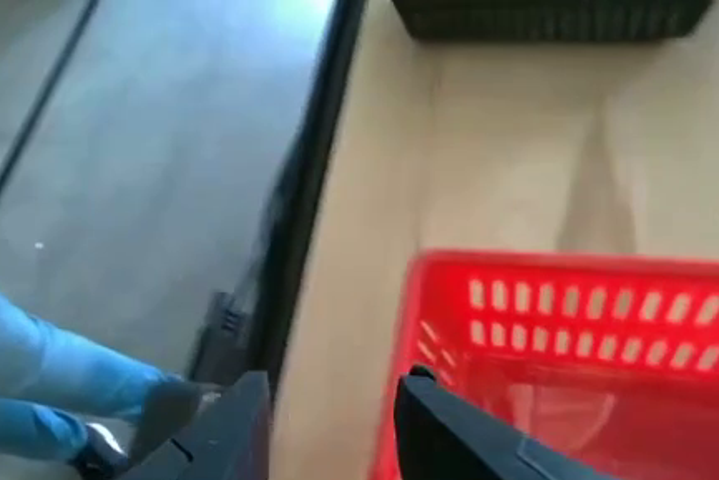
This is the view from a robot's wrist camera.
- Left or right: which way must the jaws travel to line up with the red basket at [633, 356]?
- Right
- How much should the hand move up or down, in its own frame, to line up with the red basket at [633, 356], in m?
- Down by 0.025 metres
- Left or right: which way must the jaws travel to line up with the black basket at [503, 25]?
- Right
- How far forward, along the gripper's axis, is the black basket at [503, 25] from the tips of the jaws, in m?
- 0.198 metres
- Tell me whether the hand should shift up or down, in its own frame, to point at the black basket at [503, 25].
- Up
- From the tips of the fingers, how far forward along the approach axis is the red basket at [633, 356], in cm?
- 6.6 centimetres
